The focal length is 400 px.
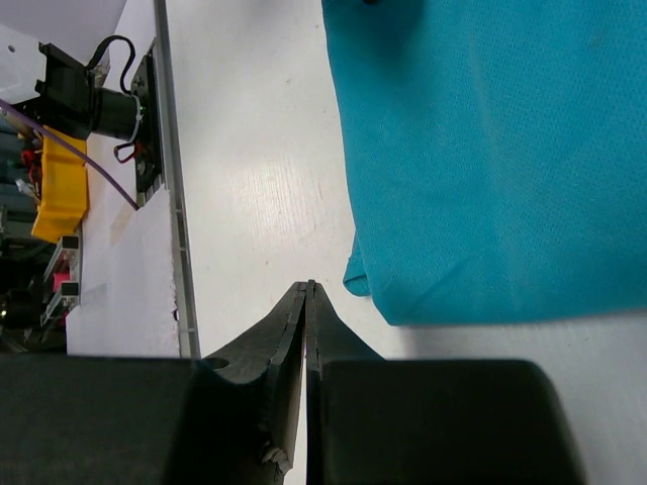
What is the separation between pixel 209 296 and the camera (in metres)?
0.388

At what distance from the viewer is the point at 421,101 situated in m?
0.185

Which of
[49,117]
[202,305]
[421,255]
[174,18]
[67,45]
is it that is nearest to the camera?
[421,255]

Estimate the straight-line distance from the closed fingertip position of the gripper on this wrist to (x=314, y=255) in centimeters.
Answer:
12.5

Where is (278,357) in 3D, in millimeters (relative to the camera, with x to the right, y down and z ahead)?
(-9, 22, 80)

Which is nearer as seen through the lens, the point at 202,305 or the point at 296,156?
the point at 296,156

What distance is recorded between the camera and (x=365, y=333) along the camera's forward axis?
0.769ft

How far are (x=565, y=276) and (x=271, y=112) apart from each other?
26.0 centimetres

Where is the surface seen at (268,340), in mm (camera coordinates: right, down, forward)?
(-13, 21, 89)

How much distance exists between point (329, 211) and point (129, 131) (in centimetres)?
40.3

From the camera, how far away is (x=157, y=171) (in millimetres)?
515

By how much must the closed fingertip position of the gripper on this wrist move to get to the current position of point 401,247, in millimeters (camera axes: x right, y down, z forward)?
(44, -17, 44)

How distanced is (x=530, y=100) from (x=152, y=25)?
61.2cm

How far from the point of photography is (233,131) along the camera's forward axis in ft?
1.234

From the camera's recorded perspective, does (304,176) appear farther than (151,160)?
No

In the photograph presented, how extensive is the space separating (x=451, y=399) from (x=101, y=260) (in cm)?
80.9

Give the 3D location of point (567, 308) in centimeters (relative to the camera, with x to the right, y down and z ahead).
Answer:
(8.9, 2.2, 14.4)

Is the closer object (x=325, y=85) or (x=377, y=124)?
(x=377, y=124)

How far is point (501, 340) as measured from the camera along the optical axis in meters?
0.174

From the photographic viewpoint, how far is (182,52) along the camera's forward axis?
0.496 metres

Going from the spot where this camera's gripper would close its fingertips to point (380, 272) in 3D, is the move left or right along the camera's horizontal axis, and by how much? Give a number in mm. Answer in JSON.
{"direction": "right", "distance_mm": 35}

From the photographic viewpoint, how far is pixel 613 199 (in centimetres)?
12.2

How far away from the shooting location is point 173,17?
0.532m

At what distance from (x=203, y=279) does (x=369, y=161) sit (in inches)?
10.01

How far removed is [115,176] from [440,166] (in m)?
0.646

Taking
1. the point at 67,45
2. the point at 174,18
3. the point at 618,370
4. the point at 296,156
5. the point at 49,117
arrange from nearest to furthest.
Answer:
the point at 618,370
the point at 296,156
the point at 49,117
the point at 174,18
the point at 67,45

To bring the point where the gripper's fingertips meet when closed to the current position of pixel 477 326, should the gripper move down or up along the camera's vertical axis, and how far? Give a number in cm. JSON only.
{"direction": "down", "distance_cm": 2.0}
